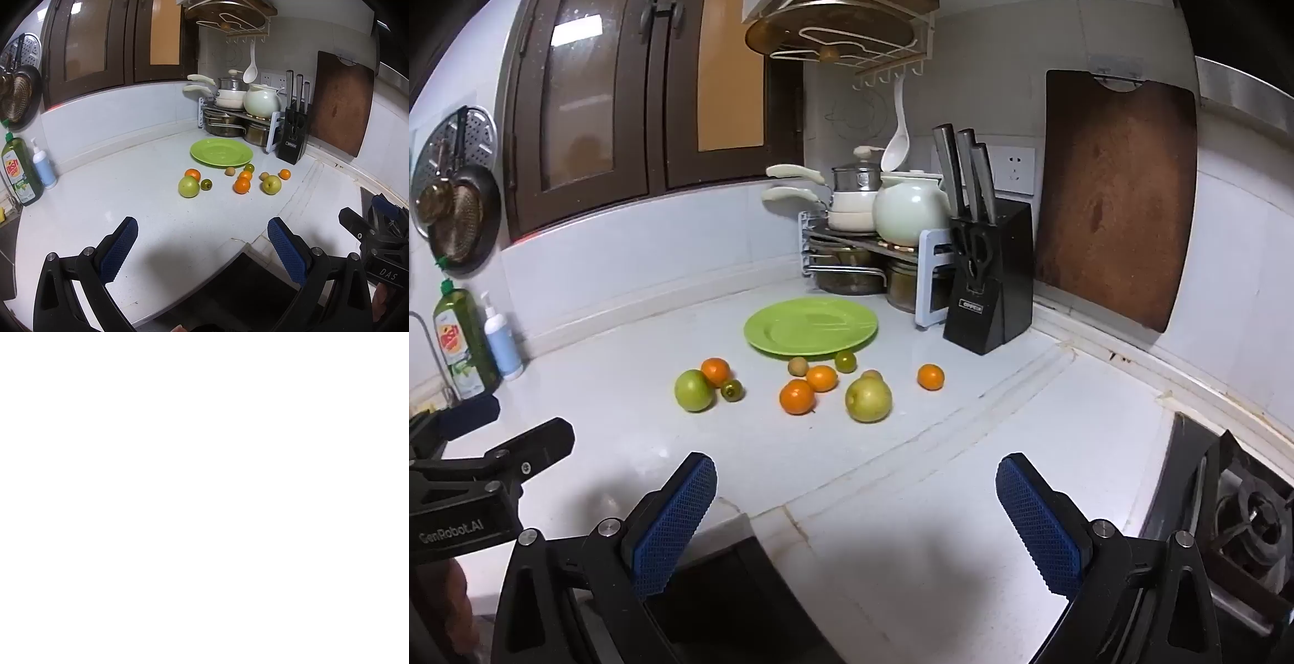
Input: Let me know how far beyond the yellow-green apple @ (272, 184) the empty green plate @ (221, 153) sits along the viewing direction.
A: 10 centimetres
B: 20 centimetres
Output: B: 20 centimetres
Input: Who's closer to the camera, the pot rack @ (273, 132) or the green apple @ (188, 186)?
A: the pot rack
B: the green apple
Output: B: the green apple
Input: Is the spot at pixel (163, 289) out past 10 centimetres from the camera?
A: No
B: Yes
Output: B: Yes
